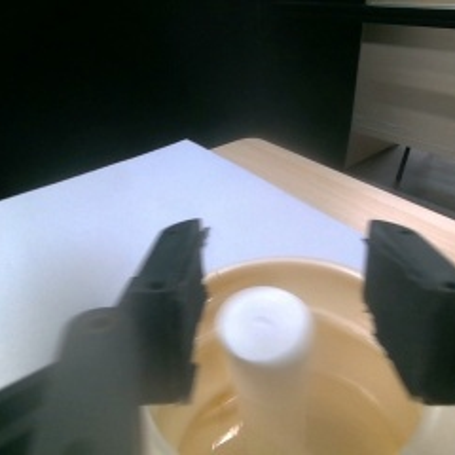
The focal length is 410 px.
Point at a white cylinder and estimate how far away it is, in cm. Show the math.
Location: (264, 325)
Opposite edges: (230, 370), (306, 370)
Apparent size = 306 − 230 = 76 px
True size ≈ 2.4 cm
Depth = focal length × true size / apparent size = 410 × 2.4 / 76 = 12.9 cm
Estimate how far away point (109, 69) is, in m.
0.813
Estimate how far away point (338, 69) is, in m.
1.159
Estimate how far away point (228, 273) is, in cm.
14.6
